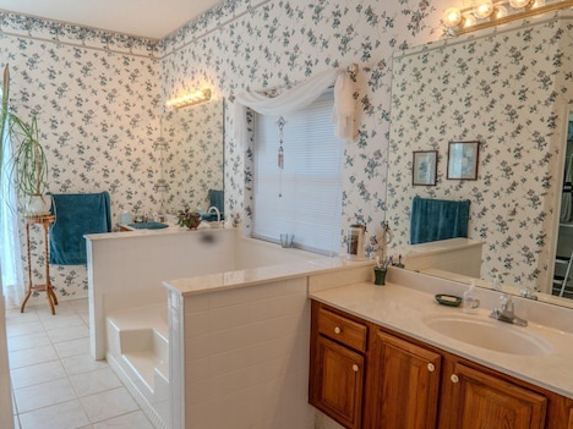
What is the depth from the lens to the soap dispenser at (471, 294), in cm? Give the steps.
Opposite edges: (471, 280), (471, 313)
Physical span across the line of sight ≈ 15.6 cm
Apparent span = 313 - 280 = 33 px
Focal length ≈ 430 px
Distance = focal length · physical span / apparent span = 430 · 15.6 / 33 = 203.3 cm
